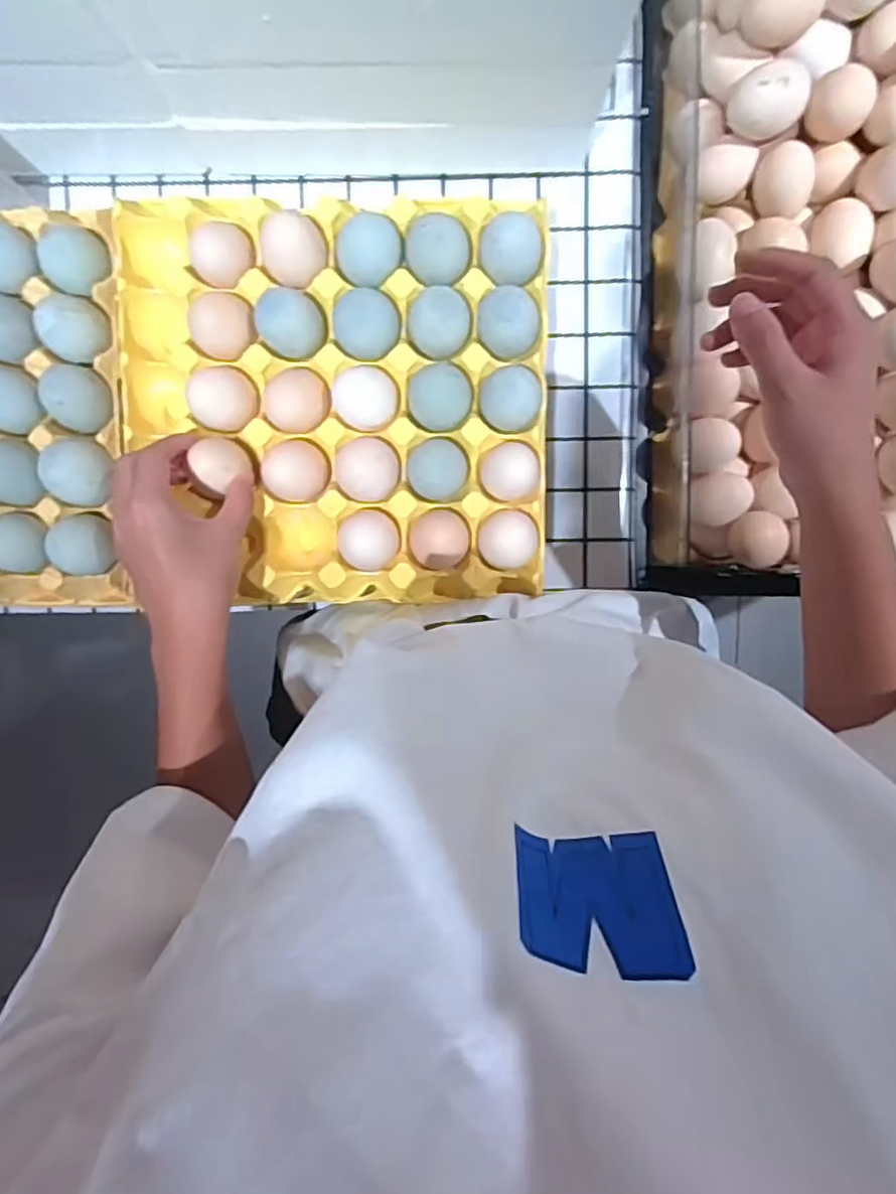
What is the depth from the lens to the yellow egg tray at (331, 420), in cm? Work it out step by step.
Opposite edges: (121, 401), (545, 401)
Real size across the line of sight ≈ 30.1 cm
Size in pixels = 545 - 121 = 424 px
Focal length ≈ 620 px
Distance = focal length × real size / size in pixels = 620 × 30.1 / 424 = 44.0 cm
